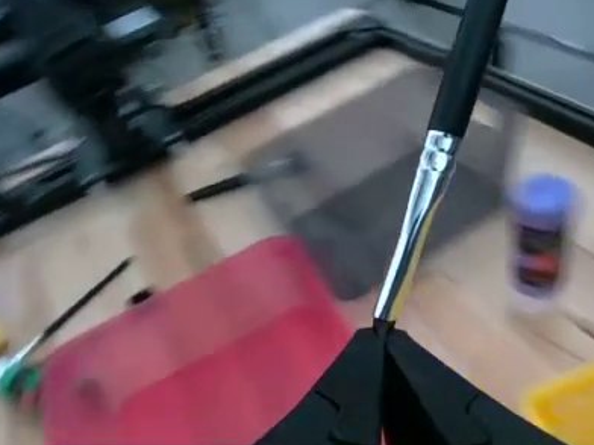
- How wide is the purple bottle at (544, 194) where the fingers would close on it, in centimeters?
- 3.1cm
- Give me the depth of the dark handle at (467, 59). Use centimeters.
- 10.2cm
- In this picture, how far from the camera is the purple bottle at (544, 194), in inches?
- 10.7in
